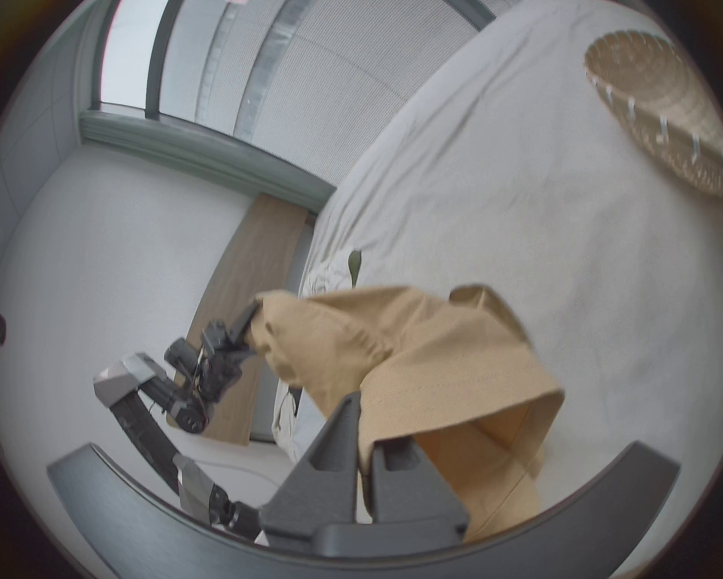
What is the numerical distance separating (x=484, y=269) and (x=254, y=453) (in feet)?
3.965

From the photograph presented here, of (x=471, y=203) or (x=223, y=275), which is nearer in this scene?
(x=471, y=203)

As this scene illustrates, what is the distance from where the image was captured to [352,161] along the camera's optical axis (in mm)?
1167

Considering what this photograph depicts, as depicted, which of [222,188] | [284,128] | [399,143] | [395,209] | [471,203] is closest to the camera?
[471,203]

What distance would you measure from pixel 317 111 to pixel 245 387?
1.512 meters

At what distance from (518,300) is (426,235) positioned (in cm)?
20.6

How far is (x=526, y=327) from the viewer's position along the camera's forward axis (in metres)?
0.163

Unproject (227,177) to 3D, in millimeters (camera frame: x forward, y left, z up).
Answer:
(1121, 949, 791)

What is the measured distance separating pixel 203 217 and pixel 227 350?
1.224m

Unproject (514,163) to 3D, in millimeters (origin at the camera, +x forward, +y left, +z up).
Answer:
(211, -220, 181)

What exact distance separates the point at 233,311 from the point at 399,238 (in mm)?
900

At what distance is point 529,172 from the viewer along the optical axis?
0.619 ft

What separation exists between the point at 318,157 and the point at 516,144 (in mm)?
1267

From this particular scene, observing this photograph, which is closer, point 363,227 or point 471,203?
point 471,203

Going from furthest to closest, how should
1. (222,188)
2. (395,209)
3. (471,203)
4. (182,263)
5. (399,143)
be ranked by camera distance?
(222,188) > (182,263) > (399,143) > (395,209) > (471,203)

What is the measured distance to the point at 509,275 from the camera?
0.194 m

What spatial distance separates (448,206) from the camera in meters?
0.313

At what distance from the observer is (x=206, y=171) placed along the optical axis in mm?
1058

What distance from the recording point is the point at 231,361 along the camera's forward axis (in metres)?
0.288

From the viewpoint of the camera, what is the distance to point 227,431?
0.655m

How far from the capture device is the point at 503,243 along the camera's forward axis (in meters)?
0.209

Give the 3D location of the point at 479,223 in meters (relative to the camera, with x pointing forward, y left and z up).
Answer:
(0.249, -0.167, 0.093)

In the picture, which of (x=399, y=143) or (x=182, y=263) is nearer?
(x=399, y=143)
